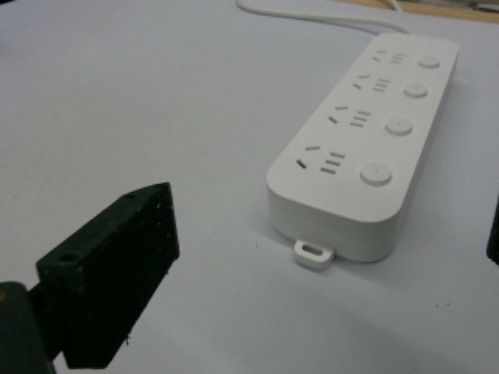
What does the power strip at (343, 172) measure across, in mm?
68 mm
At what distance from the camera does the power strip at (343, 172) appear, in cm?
16.8 cm
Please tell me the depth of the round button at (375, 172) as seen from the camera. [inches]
6.4 in
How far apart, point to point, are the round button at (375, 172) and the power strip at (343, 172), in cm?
1.5 cm
